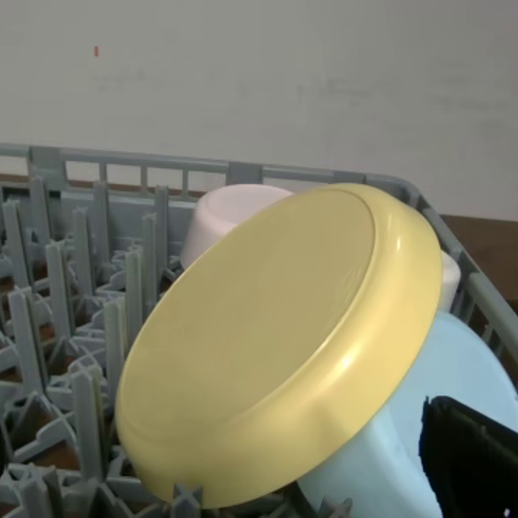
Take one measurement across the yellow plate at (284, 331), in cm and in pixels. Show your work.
Real size ≈ 16.1 cm
Edges: (142, 480), (412, 210)
Size in the image = √((412 − 142)² + (480 − 210)²) = 382 px
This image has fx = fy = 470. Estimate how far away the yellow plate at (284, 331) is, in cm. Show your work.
Depth = focal length × real size / size in the image = 470 × 16.1 / 382 = 19.8 cm
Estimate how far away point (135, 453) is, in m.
0.199
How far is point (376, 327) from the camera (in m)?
0.160
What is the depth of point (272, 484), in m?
0.159
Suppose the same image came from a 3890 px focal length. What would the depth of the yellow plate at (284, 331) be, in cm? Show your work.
Depth = focal length × real size / size in the image = 3890 × 16.1 / 382 = 164.0 cm
